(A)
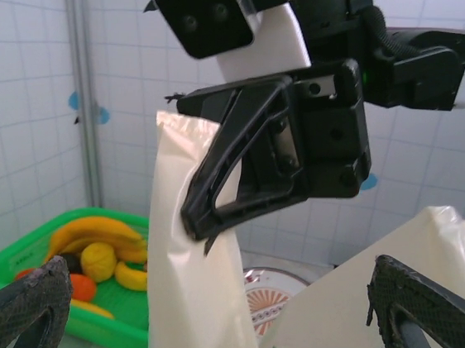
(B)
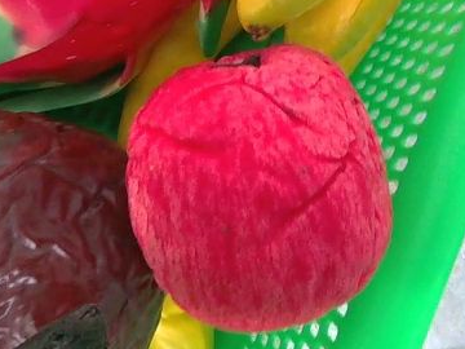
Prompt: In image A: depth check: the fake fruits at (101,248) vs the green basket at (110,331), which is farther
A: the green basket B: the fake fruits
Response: B: the fake fruits

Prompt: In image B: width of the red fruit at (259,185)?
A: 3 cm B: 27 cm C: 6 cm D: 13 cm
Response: C: 6 cm

